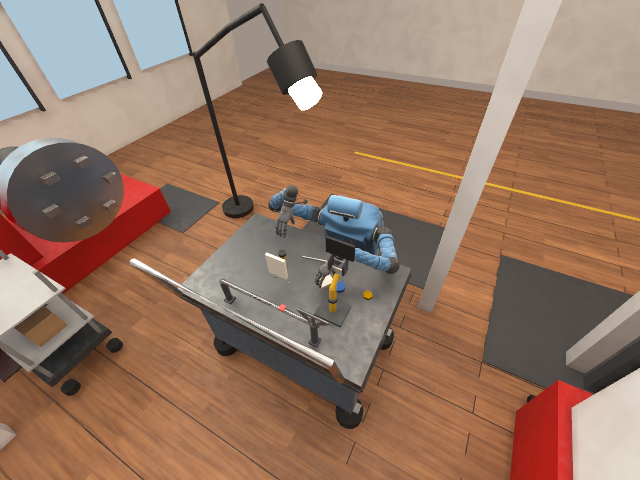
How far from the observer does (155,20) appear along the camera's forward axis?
181.83 inches

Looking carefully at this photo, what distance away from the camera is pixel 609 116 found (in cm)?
509.7

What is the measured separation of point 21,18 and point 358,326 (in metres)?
4.84

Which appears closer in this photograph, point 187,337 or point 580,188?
point 187,337

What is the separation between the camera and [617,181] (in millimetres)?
3840

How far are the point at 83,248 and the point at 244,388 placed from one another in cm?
206.4

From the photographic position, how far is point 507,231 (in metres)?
3.28

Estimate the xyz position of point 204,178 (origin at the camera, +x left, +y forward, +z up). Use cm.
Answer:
(155.8, 416.3, 83.0)

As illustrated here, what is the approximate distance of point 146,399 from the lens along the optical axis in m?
2.20

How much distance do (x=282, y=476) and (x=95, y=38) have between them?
17.523 feet

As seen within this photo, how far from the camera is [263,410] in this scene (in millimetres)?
2124

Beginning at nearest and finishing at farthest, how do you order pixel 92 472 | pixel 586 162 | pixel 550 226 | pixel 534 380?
pixel 92 472 → pixel 534 380 → pixel 550 226 → pixel 586 162

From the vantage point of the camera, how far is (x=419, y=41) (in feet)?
20.81

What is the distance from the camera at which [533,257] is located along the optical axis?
118.70 inches

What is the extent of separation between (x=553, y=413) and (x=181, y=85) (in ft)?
20.95

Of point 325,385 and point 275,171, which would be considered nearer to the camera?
point 325,385

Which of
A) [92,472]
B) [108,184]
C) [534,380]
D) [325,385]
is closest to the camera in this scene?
[325,385]

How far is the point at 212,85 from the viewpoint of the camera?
19.660 ft

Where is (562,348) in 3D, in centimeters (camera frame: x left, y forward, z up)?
(-185.1, 235.5, -82.8)

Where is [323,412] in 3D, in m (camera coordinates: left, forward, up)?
(-0.024, 2.104, -1.176)

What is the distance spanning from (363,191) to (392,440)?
266.3 centimetres

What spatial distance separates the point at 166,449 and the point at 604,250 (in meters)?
4.14

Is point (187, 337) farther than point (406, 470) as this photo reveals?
Yes
